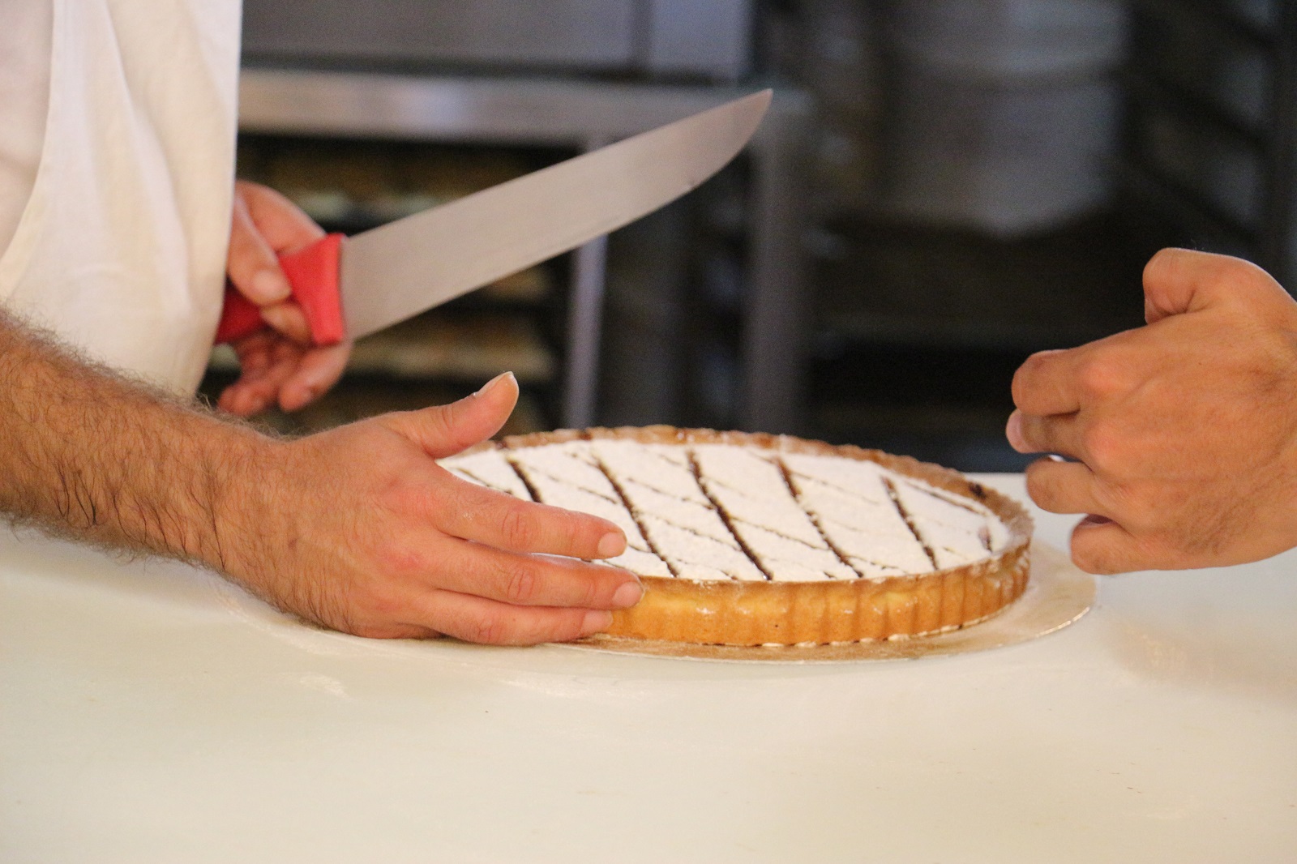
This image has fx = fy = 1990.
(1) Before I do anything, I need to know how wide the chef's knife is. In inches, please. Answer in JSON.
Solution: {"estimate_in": 1.8}
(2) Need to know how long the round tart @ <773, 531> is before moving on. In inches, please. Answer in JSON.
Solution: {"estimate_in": 11.0}
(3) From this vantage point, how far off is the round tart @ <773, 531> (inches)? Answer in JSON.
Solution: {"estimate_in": 36.6}
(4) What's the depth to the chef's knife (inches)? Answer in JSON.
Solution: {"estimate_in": 41.6}
